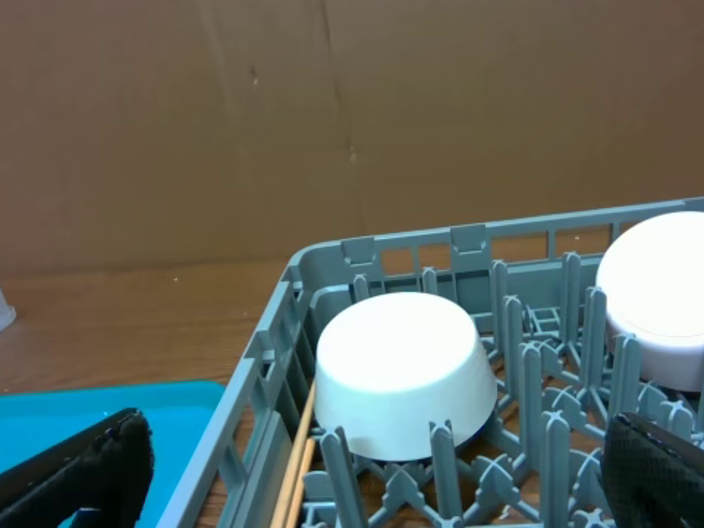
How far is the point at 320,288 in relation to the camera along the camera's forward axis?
43.0cm

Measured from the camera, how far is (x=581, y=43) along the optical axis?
49.5cm

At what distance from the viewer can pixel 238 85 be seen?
1.931ft

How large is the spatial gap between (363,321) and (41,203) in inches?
25.16

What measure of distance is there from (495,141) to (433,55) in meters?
0.122

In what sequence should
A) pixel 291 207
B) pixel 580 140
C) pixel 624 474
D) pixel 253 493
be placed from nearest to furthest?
pixel 624 474 → pixel 253 493 → pixel 580 140 → pixel 291 207

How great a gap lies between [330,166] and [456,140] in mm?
161

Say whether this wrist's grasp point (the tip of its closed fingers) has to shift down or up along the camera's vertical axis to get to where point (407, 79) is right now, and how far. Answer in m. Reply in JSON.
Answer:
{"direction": "up", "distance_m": 0.247}

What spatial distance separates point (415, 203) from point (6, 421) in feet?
1.583

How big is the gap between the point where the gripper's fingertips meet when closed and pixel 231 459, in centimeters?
17.1

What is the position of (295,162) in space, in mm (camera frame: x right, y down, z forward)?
(-72, -131, 617)

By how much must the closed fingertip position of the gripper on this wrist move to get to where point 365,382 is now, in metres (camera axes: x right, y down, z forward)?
(0.003, 0.030, 0.165)

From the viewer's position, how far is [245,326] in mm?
527

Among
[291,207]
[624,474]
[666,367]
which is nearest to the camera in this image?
[624,474]

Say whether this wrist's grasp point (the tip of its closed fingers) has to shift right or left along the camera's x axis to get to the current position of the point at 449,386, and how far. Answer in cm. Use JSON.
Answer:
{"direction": "right", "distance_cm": 4.9}

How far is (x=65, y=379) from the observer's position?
0.494 meters

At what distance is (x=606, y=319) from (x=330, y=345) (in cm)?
17.9

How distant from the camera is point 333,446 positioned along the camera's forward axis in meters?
0.229

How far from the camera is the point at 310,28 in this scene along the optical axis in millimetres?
543

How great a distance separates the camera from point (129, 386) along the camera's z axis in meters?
0.431

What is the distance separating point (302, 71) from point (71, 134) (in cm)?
34.3

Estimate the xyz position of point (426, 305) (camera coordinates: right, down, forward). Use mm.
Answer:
(49, 28, 313)

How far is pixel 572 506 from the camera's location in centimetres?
25.5

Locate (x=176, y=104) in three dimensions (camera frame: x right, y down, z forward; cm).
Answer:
(-22.2, -20.3, 61.5)

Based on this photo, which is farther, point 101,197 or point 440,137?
point 101,197

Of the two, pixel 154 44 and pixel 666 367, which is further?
pixel 154 44

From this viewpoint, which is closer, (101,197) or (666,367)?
(666,367)
